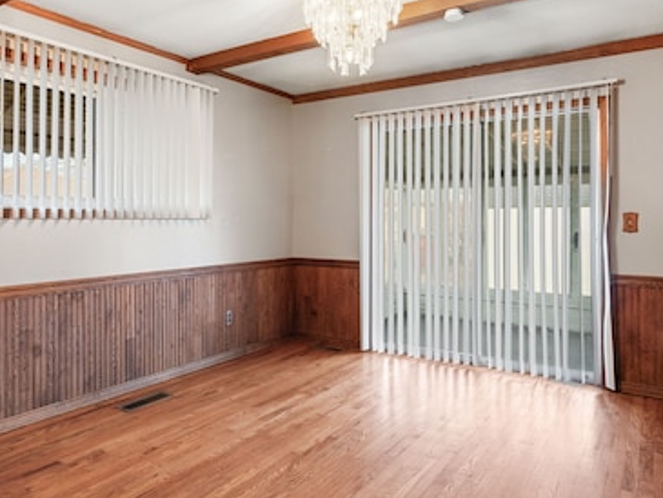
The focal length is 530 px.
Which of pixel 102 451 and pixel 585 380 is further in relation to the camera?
pixel 585 380

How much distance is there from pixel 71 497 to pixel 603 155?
4.04 meters

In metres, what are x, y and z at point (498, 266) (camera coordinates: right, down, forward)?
(1.30, 0.12, 4.47)

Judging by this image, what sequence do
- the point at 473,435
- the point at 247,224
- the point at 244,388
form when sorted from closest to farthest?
the point at 473,435 < the point at 244,388 < the point at 247,224

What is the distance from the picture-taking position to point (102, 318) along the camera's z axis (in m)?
3.48

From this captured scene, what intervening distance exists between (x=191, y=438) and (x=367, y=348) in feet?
7.85

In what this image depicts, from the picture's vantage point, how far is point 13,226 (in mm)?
2900

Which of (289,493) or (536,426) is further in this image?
(536,426)

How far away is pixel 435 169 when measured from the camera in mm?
4649

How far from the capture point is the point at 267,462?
271cm

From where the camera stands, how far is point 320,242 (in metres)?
5.36

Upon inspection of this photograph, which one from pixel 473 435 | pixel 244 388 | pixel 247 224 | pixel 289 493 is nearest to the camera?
pixel 289 493

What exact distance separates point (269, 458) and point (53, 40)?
2747 mm

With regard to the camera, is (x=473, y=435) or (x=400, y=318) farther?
(x=400, y=318)

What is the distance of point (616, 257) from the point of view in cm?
416

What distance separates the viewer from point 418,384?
13.5ft

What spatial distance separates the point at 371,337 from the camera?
507cm

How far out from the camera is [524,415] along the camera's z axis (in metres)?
3.57

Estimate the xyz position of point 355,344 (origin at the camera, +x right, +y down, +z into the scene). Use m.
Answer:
(0.19, 0.90, 5.19)

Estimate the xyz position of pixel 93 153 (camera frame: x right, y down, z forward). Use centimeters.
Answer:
(-158, -63, 329)

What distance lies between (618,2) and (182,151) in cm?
303

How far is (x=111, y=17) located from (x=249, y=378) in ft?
9.01

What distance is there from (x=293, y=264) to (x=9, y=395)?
3.03m
